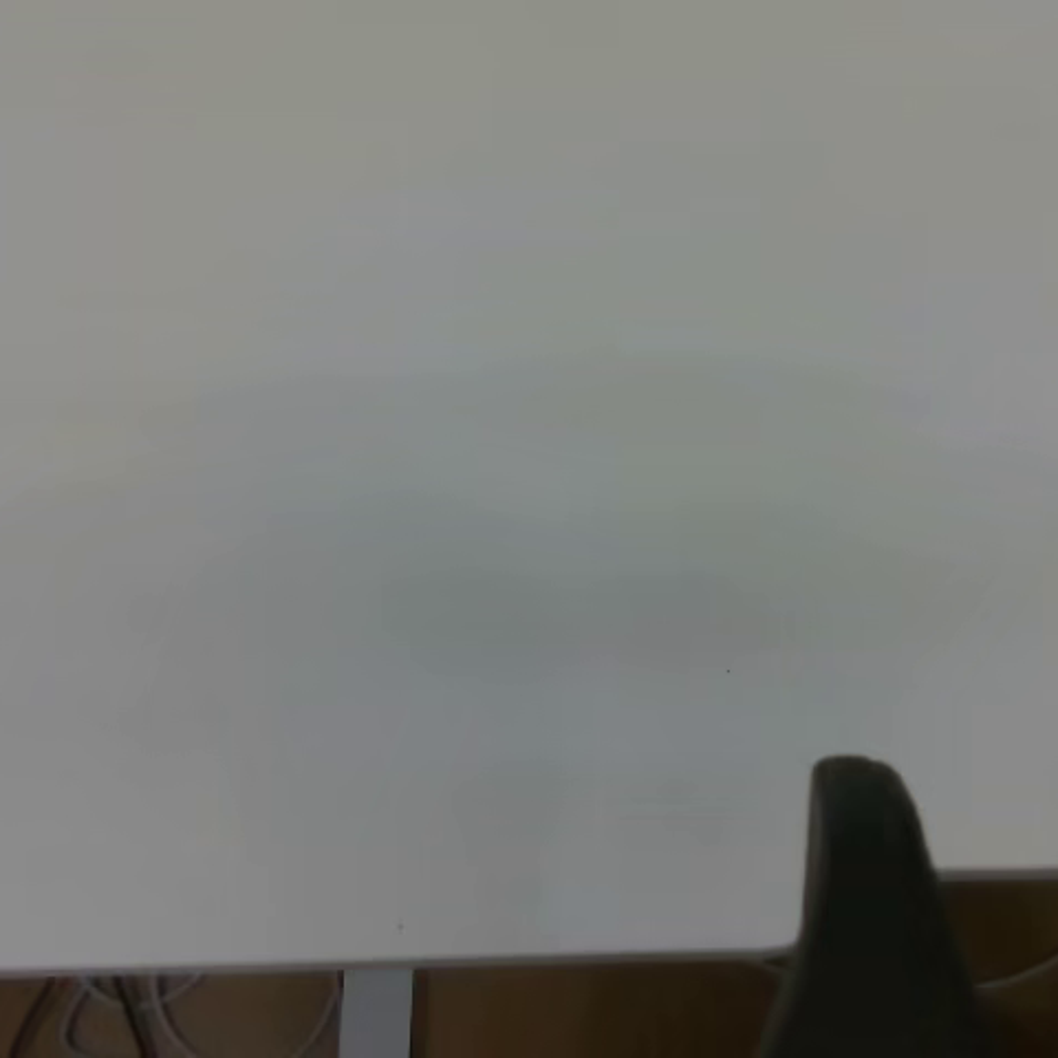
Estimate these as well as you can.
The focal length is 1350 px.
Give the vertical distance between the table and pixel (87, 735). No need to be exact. 0 millimetres
